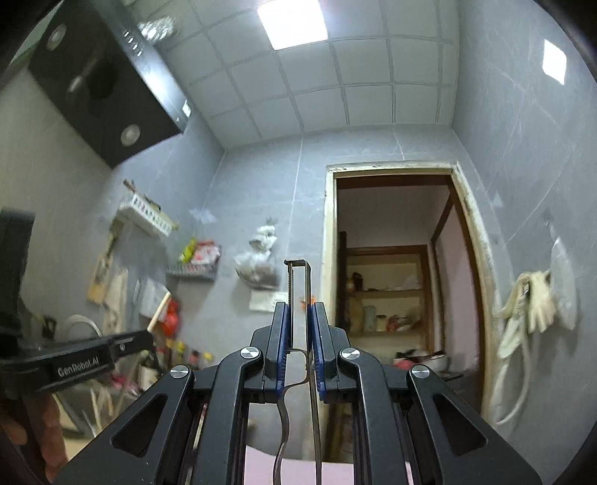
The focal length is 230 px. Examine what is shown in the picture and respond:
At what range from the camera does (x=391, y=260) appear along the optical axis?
86.92 inches

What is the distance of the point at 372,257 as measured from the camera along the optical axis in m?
2.25

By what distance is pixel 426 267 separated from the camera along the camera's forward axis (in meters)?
1.97

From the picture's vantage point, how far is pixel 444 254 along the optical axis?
5.405ft

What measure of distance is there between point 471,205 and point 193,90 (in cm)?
169.5

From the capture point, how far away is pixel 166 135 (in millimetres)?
562

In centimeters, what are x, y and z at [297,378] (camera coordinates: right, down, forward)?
(0.4, 48.3, 76.4)

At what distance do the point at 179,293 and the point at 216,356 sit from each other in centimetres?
40.7

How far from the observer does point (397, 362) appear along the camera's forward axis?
1605mm

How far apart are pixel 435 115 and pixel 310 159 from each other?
34.75 inches

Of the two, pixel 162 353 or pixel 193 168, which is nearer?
pixel 162 353

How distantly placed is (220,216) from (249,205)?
182 millimetres

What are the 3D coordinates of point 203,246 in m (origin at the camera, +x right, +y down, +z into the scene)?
(-0.468, -0.014, 1.091)

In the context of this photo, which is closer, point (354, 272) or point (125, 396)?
point (125, 396)

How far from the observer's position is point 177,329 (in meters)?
0.98

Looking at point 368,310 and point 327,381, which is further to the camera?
point 368,310

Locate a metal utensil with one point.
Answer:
(299,276)

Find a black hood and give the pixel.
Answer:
(93, 93)

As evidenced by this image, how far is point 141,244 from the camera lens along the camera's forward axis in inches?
34.30
